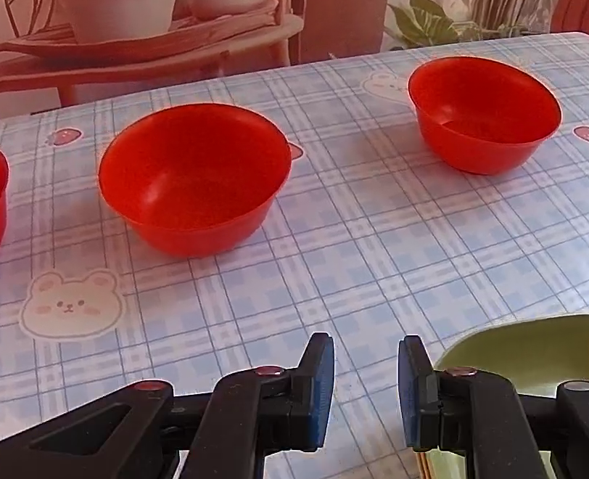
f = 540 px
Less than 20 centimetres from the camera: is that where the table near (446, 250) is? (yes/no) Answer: No.
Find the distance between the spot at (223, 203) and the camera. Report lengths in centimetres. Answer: Approx. 33.0 centimetres.
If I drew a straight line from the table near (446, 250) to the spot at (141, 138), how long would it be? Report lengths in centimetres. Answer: Approx. 19.9 centimetres.
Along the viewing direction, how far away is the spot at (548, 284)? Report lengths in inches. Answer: Approx. 11.9 inches.
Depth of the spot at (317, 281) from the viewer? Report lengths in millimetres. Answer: Approx. 305 millimetres.
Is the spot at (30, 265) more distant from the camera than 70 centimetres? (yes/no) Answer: No.
